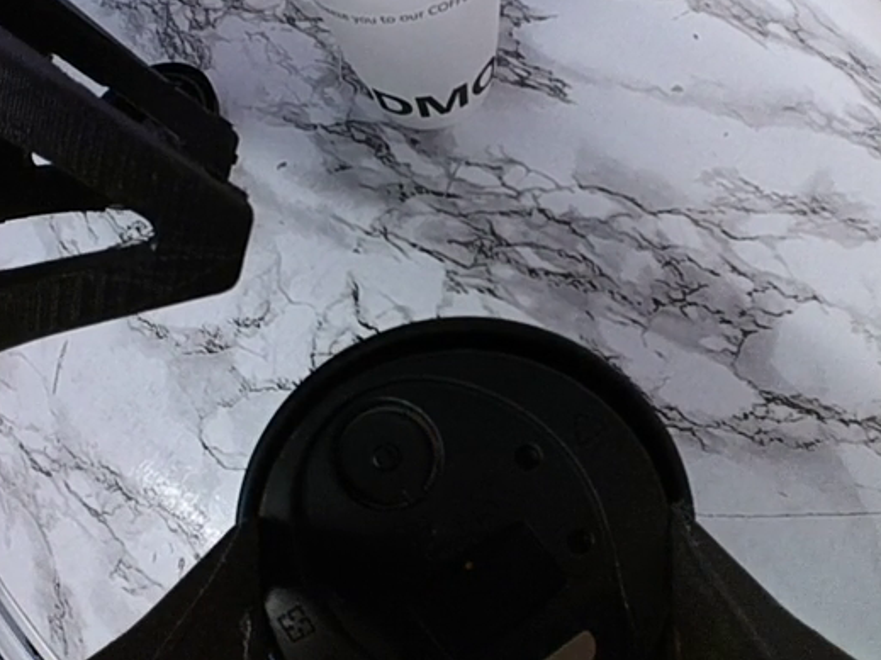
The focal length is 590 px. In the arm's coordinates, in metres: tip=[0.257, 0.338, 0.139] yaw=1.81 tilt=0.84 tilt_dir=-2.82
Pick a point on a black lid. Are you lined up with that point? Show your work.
Black lid: at (459, 484)
Going straight down, the gripper lands at: (459, 554)
Error right in the image ≈ 0.001 m
Error up in the image ≈ 0.012 m
Image right, in the arm's axes = (cos(yaw), sin(yaw)) = (cos(1.81), sin(1.81)) = (-0.237, 0.972)
Image up, in the arm's axes = (-sin(yaw), cos(yaw)) = (-0.972, -0.237)
Move = error right × image right + error up × image up = 0.001 × (-0.237, 0.972) + 0.012 × (-0.972, -0.237) = (-0.012, -0.002) m
Target = tip + move = (0.257, 0.338) + (-0.012, -0.002) = (0.245, 0.336) m
Length of the move = √((-0.012)² + (-0.002)²) = 0.012 m
Lined up (within 0.02 m)? 0.012 < 0.02, so yes
